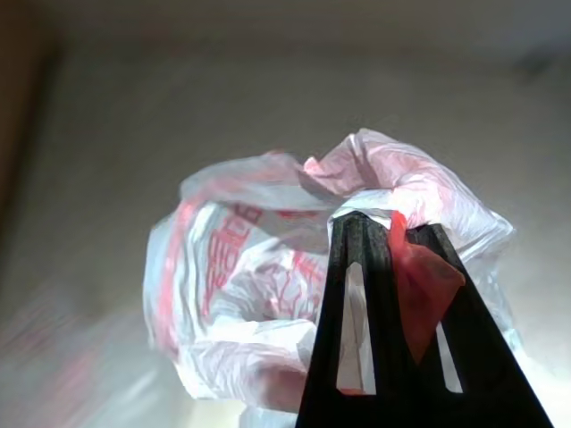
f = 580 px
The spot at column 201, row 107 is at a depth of 1115 mm.
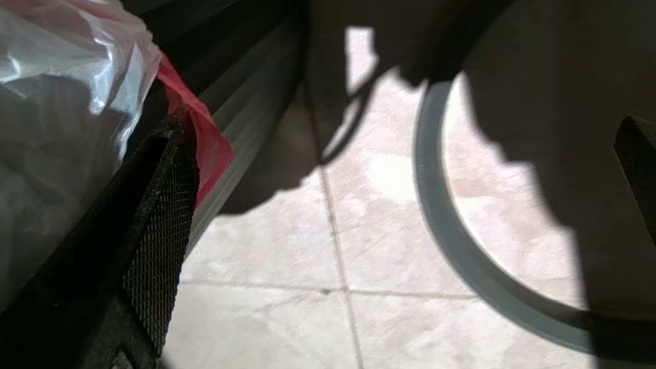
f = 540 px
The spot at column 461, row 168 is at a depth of 304 mm.
